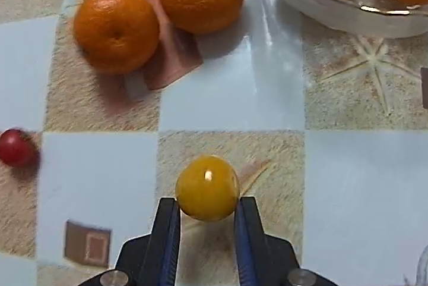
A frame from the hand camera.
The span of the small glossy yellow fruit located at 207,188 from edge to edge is 2.2 centimetres.
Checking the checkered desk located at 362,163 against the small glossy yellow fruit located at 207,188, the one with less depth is the small glossy yellow fruit.
